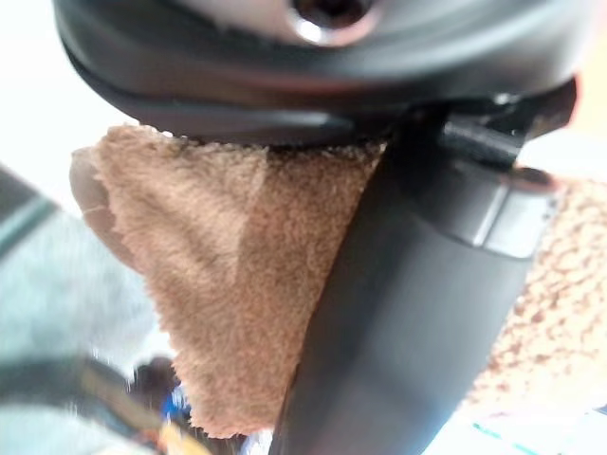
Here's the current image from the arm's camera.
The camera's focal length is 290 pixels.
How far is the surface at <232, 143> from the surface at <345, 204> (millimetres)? Somewhere around 36 millimetres.
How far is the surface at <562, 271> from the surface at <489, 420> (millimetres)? Somewhere around 54 millimetres.
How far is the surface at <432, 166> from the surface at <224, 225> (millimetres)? Somewhere around 62 millimetres.
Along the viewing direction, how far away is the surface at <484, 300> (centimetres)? Estimated at 7.0 centimetres.
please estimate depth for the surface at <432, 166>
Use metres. Estimated at 0.062 metres.
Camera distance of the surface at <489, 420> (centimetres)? I'd say 9.4 centimetres.
